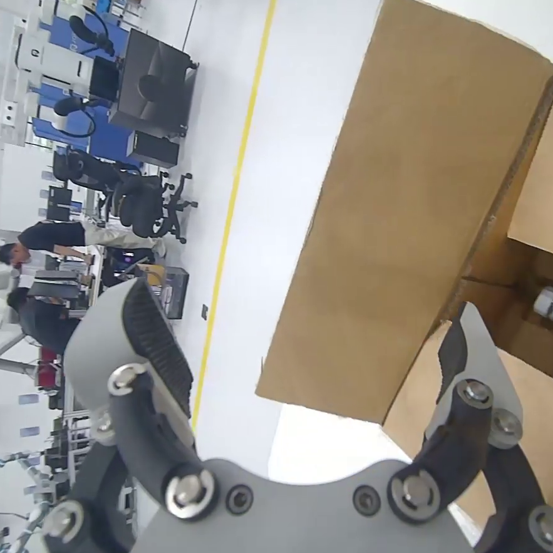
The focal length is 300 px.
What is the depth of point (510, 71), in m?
0.182
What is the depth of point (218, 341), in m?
2.200
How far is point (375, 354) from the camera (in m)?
0.255
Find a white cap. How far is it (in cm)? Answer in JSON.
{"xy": [543, 305], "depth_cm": 27.1}
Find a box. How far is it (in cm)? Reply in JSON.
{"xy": [482, 165], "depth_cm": 20.3}
